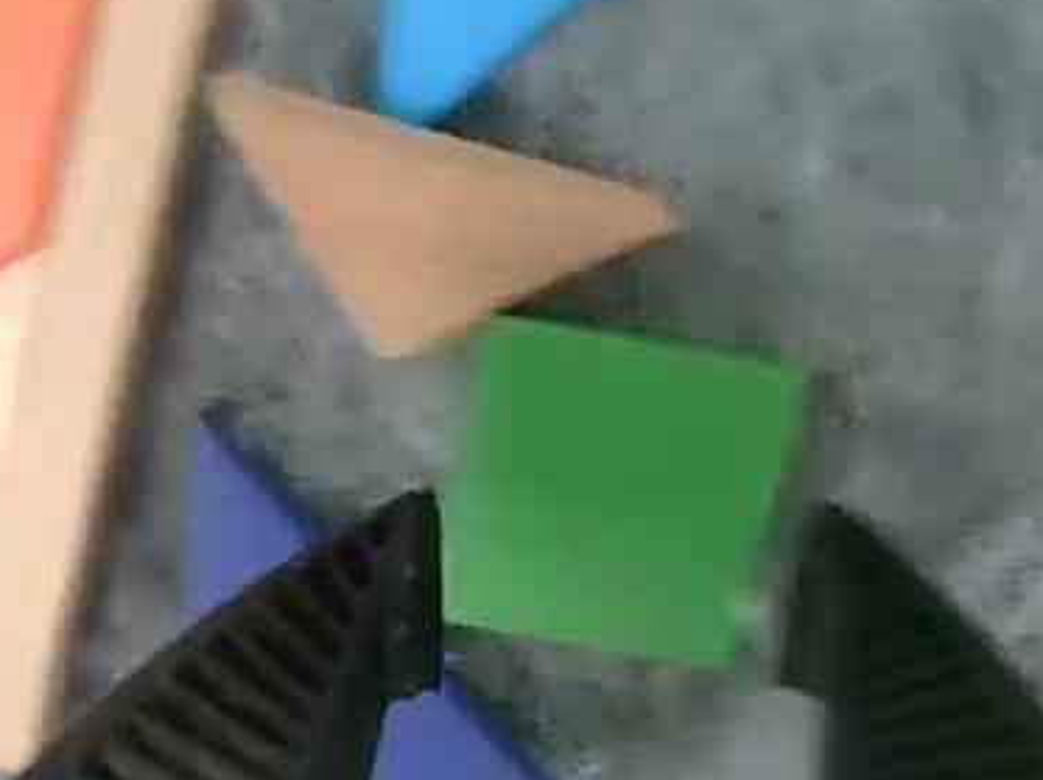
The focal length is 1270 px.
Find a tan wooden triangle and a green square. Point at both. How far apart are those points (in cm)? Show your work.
Tan wooden triangle: pixel (434, 227), depth: about 13.0 cm
Green square: pixel (619, 471), depth: about 13.9 cm
Gap in the image plane: about 3.3 cm
Depth gap = 13.9 - 13.0 = 0.9 cm
Straight-line distance = sqrt(gap in the image plane^2 + depth gap^2) = sqrt(3.3^2 + 0.9^2) = 3.4 cm
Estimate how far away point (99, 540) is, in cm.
14.6
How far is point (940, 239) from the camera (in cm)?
14.2
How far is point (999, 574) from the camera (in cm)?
14.9
